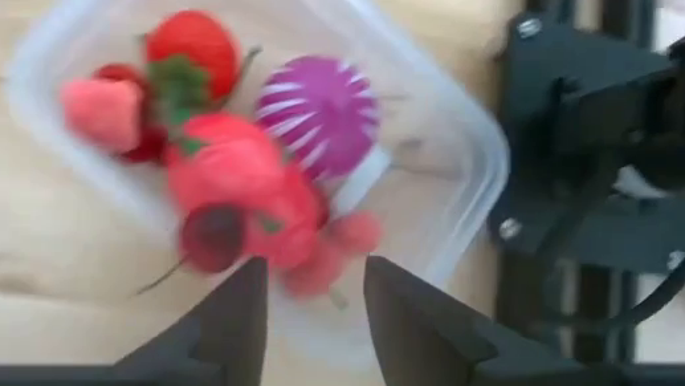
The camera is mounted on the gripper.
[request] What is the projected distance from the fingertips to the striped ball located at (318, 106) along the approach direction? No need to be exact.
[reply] ~8 cm
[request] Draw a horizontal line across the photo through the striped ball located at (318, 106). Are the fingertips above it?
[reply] no
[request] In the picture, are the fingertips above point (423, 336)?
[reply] yes
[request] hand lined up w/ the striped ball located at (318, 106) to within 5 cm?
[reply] yes
